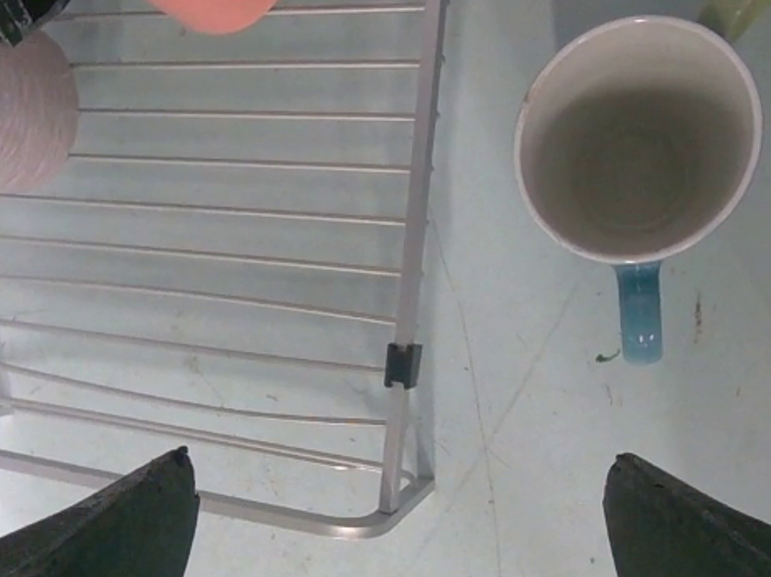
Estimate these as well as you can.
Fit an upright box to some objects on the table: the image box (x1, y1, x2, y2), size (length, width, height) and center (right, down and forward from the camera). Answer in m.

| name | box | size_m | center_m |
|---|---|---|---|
| white mug with blue handle | [515, 17, 763, 364] | [0.107, 0.081, 0.102] | [0.097, -0.039, 0.301] |

